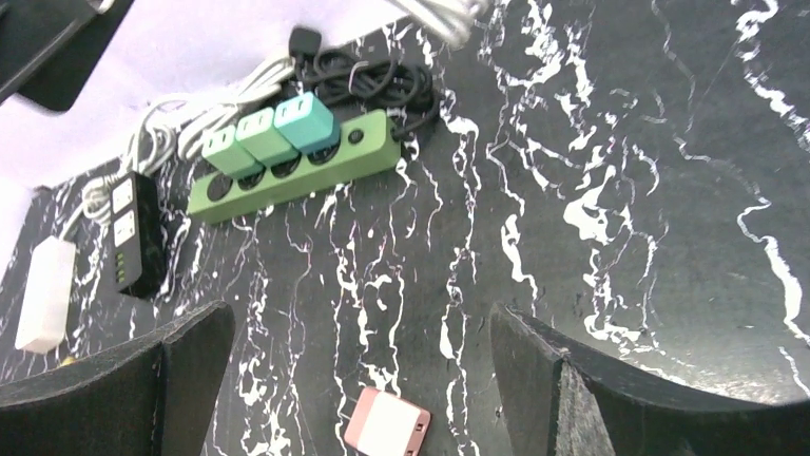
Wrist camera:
### If the arm reached for the image centre instead of the socket strip located at 225,200, which way would it need to shift to reach the socket strip located at 225,200, left or right?
left

### If you pull the black power strip located at 137,259 toward the centre of the photo, on which side of it are you, left or right?
right

